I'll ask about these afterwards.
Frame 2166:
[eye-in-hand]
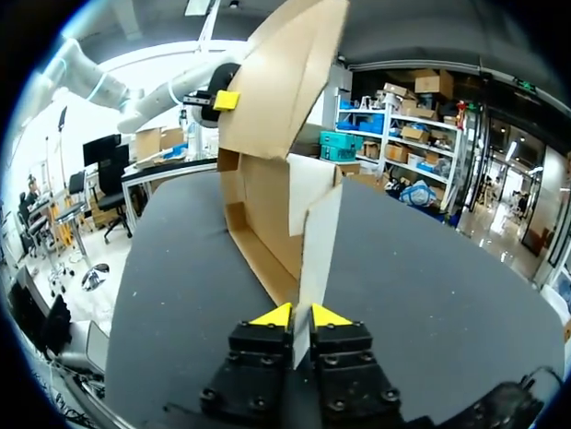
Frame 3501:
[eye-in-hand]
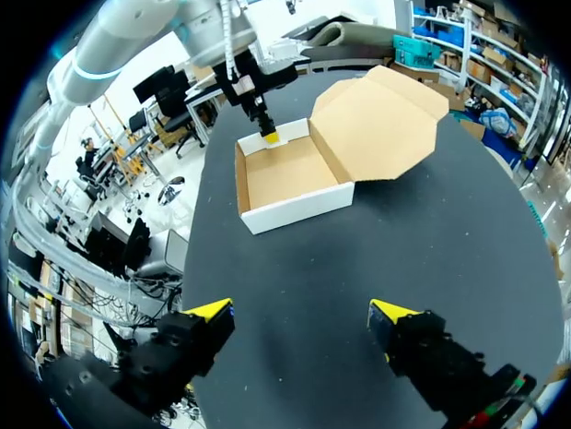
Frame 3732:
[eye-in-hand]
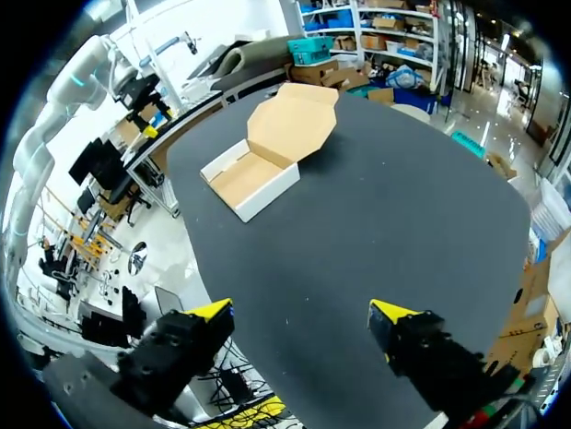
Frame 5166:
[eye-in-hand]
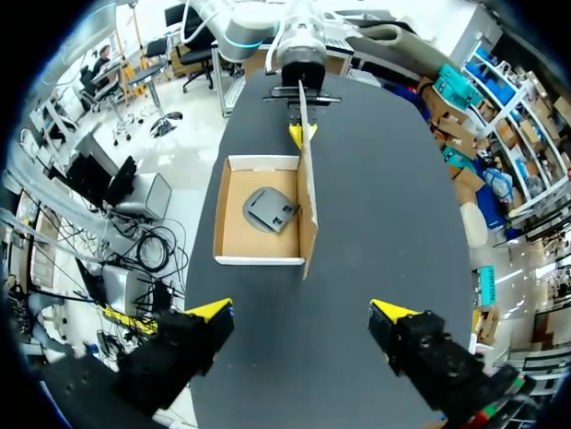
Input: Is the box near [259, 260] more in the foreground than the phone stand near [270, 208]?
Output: yes
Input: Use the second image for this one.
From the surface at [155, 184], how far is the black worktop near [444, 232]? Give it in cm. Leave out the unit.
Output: 259.1
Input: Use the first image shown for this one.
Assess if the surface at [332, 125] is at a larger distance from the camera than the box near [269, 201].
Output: yes
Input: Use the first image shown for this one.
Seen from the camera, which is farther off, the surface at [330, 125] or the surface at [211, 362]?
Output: surface at [330, 125]
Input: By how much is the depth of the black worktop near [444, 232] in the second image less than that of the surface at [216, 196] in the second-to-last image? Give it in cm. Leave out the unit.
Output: 23.6
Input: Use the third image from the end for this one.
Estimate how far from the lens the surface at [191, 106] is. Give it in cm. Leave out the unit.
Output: 116.6
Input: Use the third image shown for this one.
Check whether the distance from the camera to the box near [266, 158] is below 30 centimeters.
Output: no
